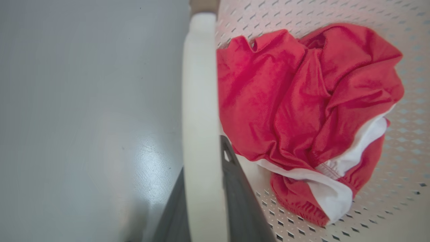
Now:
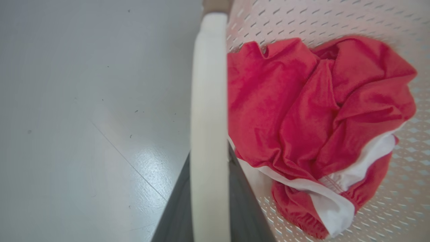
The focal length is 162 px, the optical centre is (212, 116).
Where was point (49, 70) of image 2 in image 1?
[102, 47]
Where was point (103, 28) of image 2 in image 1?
[130, 27]
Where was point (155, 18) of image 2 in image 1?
[156, 23]
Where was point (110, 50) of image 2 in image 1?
[133, 38]
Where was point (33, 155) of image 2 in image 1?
[90, 91]
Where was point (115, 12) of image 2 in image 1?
[136, 19]
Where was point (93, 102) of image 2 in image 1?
[124, 64]
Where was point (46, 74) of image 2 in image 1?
[100, 49]
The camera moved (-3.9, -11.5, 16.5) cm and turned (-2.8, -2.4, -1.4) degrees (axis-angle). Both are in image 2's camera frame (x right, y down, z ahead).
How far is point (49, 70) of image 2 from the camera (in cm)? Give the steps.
In image 1: (102, 47)
Lens distortion: too large to triangulate
Depth ~ 16.4 cm
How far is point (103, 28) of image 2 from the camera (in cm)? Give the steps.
In image 1: (130, 27)
Lens distortion: small
With the camera's turn undone = (130, 27) rotated by (2.8, 2.4, 1.4) degrees = (138, 16)
Parallax in x = 138 - 103 = 35 px
Pixels from centre = 138 - 212 = -74 px
Depth = (focal length * move right - pixels from centre * move ahead) / parallax = (162 * (-3.9) - (-74) * 16.5) / 35 = (-631.8 - (-1221)) / 35 = 589.2 / 35 = 16.8 cm
